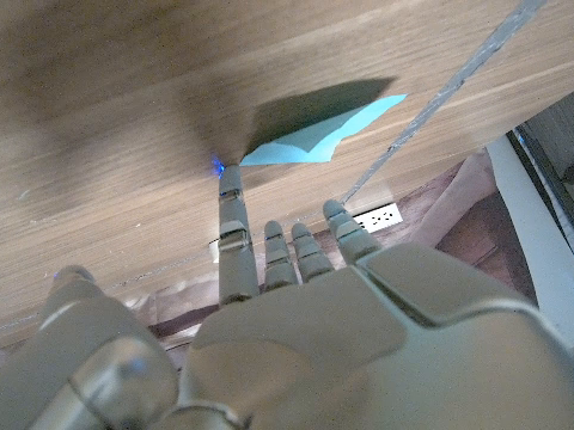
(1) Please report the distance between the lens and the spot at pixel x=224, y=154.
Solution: 15.8 cm
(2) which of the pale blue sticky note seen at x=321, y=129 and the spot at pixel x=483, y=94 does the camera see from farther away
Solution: The spot at pixel x=483, y=94
